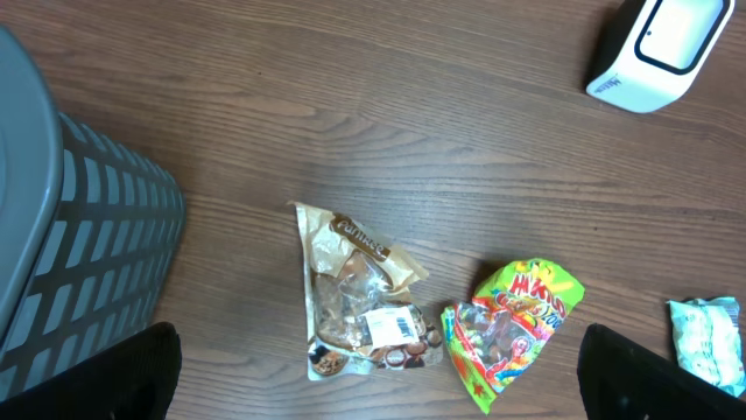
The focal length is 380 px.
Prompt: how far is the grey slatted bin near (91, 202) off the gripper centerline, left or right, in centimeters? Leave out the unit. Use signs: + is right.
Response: -15.8

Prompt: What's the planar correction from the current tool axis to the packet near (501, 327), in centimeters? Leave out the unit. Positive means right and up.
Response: +13.4, -21.4

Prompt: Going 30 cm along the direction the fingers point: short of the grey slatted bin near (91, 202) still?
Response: no

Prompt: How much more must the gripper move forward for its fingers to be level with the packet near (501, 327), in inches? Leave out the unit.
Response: 9.3

